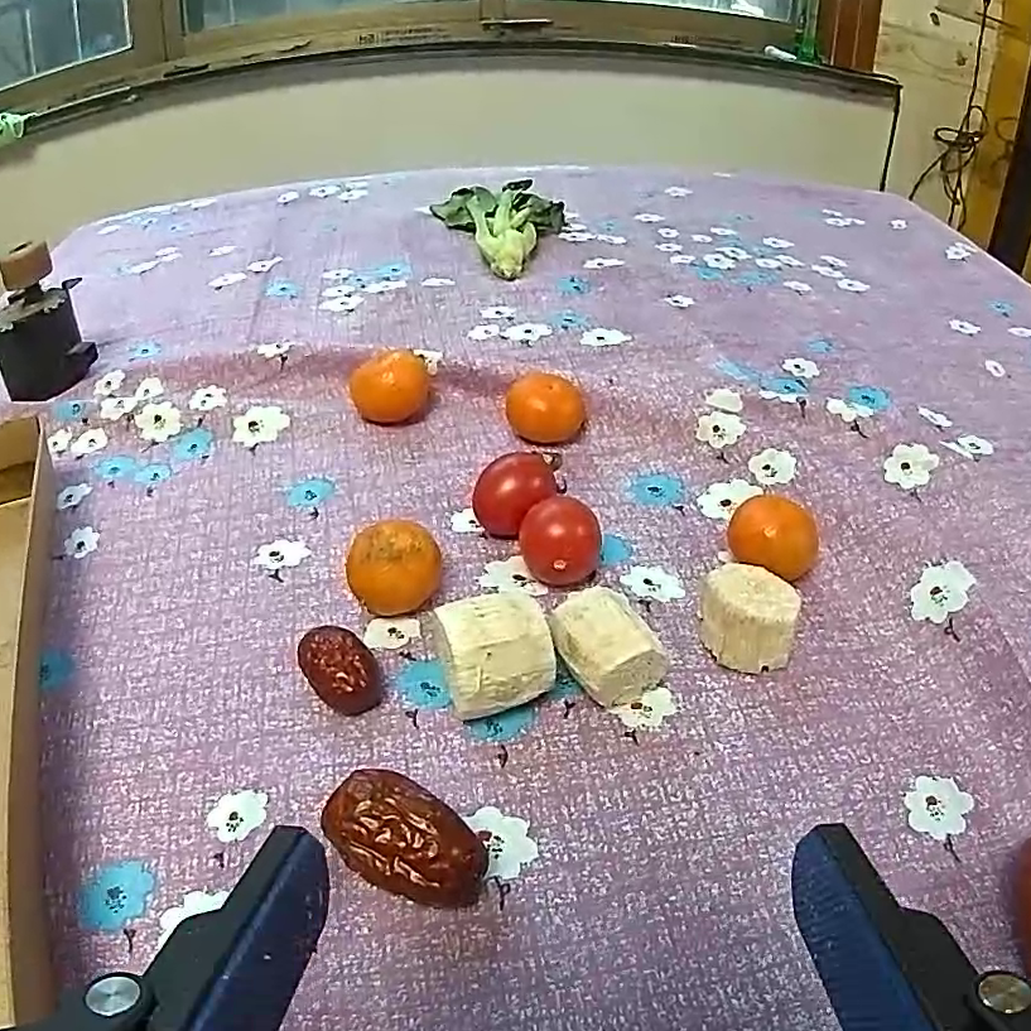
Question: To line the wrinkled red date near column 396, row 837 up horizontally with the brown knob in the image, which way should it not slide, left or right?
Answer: Right.

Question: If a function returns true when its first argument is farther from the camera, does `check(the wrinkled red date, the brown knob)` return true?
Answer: No.

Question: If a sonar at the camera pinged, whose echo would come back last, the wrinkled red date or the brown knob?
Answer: The brown knob.

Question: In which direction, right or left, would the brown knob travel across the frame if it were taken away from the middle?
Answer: Left.

